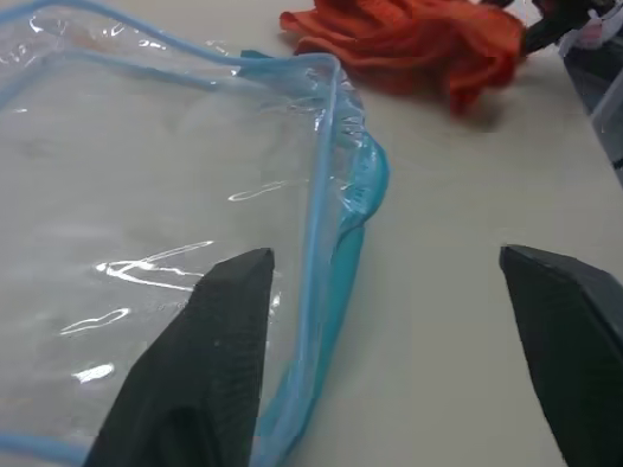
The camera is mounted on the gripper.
(1) Depth to the spot at 488,43, please. In inches, please. Leave out the unit.
Solution: 10.9
(2) Give me the range from the camera to the spot at 372,57. In inches, please. Leave out the unit.
Solution: 13.0
(3) Straight-line distance, the spot at 396,70 to the spot at 585,327 (inches)? Leave out the unit.
Solution: 11.5
(4) Which is farther from the spot the photo was taken from, the spot at 585,327 or the spot at 136,268?
Solution: spot at 136,268
(5) At what distance from the camera does the spot at 531,320 appear (inches)? Leave out the unit.
Solution: 3.3
(6) I want to know how far the spot at 338,66 is from the camera. In inches, please. Leave out the unit.
Solution: 10.9
